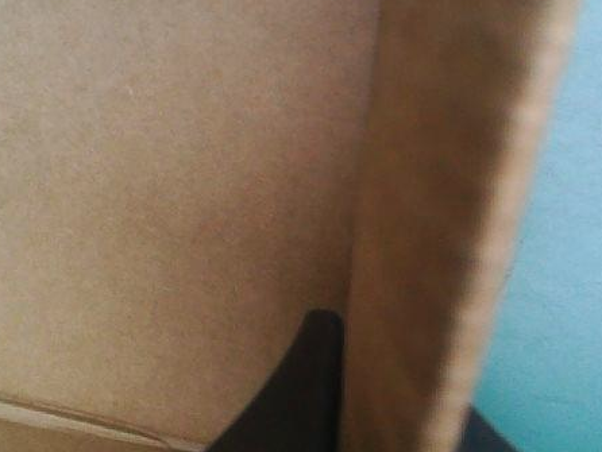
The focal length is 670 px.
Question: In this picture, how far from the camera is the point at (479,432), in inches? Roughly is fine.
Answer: 3

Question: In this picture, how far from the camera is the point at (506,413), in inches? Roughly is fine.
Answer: 9

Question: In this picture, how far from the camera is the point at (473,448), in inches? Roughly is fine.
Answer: 3

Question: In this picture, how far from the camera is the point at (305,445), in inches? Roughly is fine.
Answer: 3

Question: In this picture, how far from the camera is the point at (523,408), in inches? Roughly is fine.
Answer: 9

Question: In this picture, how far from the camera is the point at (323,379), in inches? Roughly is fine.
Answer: 4

